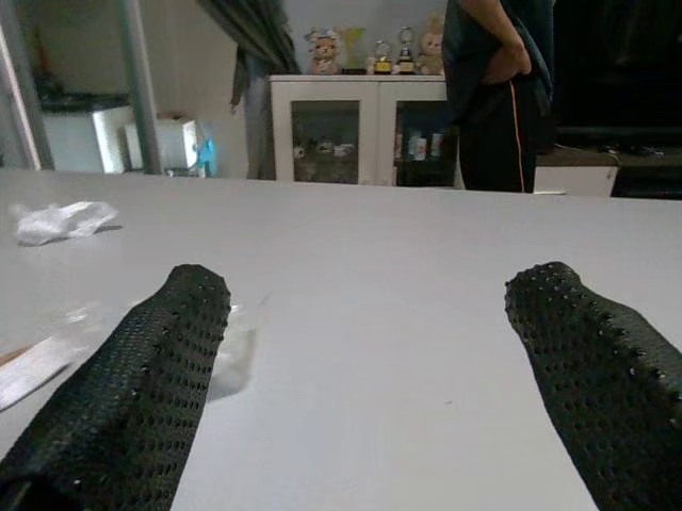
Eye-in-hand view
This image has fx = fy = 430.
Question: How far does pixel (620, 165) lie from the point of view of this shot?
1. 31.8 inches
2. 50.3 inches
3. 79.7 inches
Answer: 2

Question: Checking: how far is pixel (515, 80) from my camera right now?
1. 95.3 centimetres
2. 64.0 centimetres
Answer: 1

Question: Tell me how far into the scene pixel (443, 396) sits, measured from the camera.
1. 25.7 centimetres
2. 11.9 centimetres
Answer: 1

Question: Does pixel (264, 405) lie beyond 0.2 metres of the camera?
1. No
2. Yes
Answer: 2

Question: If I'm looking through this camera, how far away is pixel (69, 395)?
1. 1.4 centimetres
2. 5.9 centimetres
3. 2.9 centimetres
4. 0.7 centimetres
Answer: 2

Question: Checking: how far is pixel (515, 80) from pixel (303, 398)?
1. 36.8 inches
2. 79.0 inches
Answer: 1

